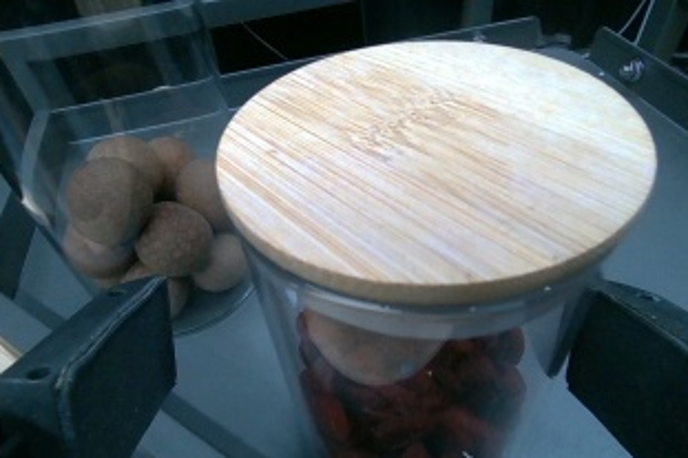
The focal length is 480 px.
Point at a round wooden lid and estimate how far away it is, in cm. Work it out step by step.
Pixel: (434, 167)
Edges: (217, 173), (653, 173)
Size in the image = 653 − 217 = 436 px
True size ≈ 6.2 cm
Distance from the camera = focal length × true size / size in the image = 480 × 6.2 / 436 = 6.8 cm
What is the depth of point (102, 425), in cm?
6.8
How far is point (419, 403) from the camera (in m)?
0.080
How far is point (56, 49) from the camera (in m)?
0.097
